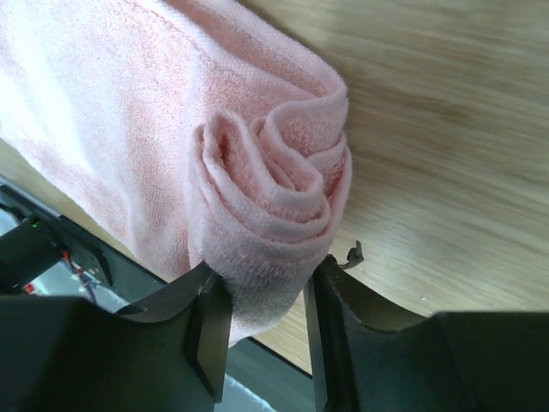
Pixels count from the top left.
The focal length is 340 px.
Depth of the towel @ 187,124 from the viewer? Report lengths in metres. ~0.148 m
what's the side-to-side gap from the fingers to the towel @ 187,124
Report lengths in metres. Left 0.036 m
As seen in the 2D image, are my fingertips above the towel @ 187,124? No
